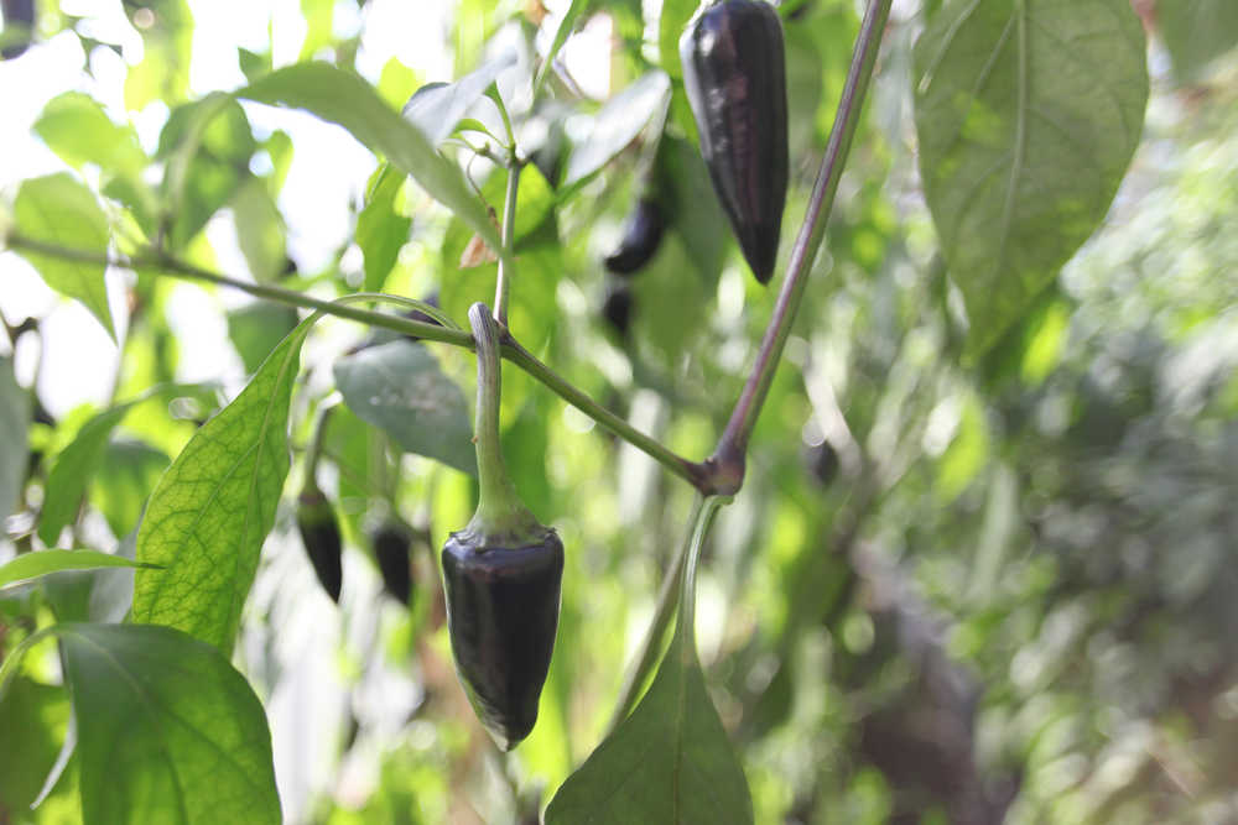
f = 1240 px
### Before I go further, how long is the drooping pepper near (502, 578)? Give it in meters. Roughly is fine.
Approximately 0.06m.

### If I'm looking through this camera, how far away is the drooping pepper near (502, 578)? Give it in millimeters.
Somewhere near 166mm.

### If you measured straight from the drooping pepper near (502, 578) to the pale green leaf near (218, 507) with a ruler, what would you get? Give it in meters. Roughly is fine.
About 0.05m, straight-line.

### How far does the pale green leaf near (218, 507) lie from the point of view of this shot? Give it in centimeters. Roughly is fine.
Somewhere near 18cm.

